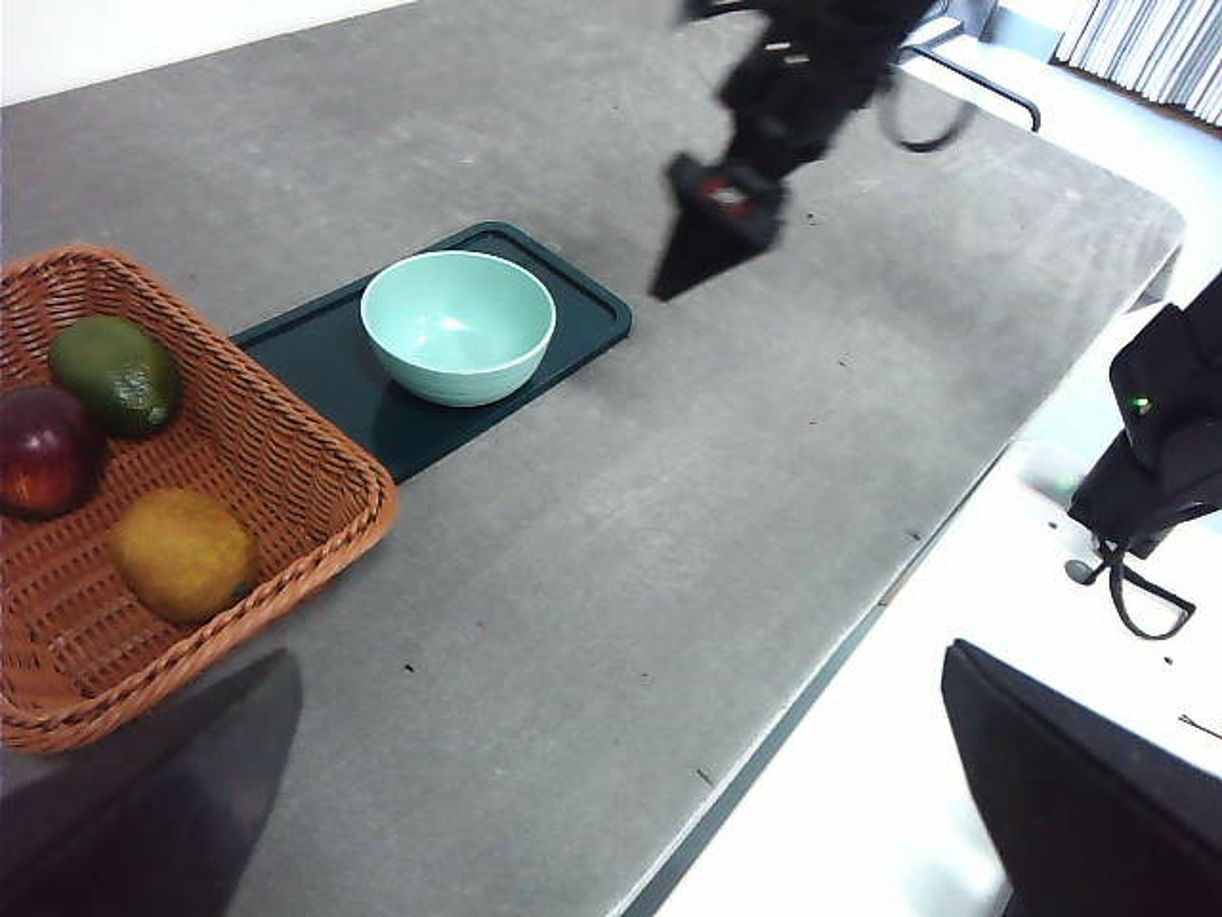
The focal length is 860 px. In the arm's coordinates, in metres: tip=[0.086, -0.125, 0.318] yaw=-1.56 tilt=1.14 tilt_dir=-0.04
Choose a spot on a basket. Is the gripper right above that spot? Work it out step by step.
Basket: at (289, 430)
Where the gripper would land: below the image
Gap right in the image: about -0.159 m
Gap up in the image: about 0.272 m
Image right, in the arm's axes = (cos(yaw), sin(yaw)) = (cos(-1.56), sin(-1.56)) = (0.011, -1.000)
Image up, in the arm's axes = (-sin(yaw), cos(yaw)) = (1.000, 0.011)
Move = gap right * image right + gap up * image up = -0.159 * (0.011, -1.000) + 0.272 * (1.000, 0.011) = (0.270, 0.162) m
Goal = tip + move = (0.086, -0.125) + (0.270, 0.162) = (0.356, 0.037) m
Length of the move = sqrt(0.270^2 + 0.162^2) = 0.315 m
Lined up (within 0.02 m)? 0.315 >= 0.02, so no
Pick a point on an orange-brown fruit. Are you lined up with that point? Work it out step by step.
Orange-brown fruit: at (184, 551)
Where the gripper would land: below the image
Gap right in the image: about -0.187 m
Gap up in the image: about 0.191 m
Image right, in the arm's axes = (cos(yaw), sin(yaw)) = (cos(-1.56), sin(-1.56)) = (0.011, -1.000)
Image up, in the arm's axes = (-sin(yaw), cos(yaw)) = (1.000, 0.011)
Move = gap right * image right + gap up * image up = -0.187 * (0.011, -1.000) + 0.191 * (1.000, 0.011) = (0.189, 0.189) m
Goal = tip + move = (0.086, -0.125) + (0.189, 0.189) = (0.275, 0.064) m
Length of the move = sqrt(0.189^2 + 0.189^2) = 0.267 m
Lined up (within 0.02 m)? 0.267 >= 0.02, so no
